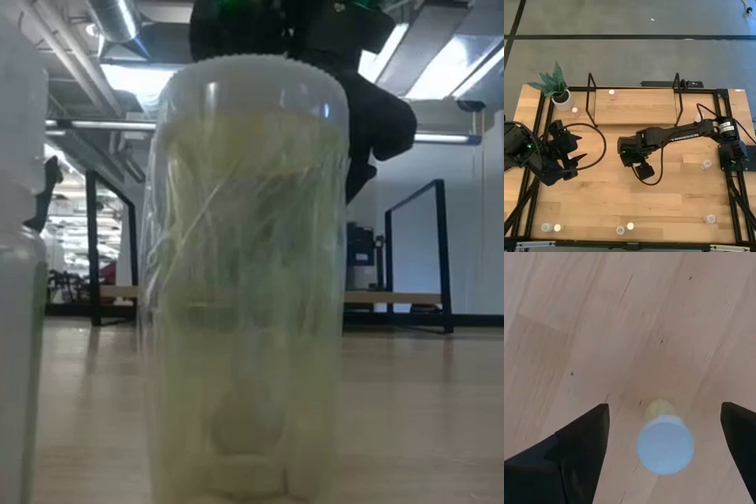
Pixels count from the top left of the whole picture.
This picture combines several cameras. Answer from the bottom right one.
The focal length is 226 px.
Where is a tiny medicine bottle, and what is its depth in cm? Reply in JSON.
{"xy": [665, 440], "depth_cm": 10.4}
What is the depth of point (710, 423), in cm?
16.5
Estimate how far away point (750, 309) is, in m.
0.157
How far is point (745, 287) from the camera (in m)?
0.156
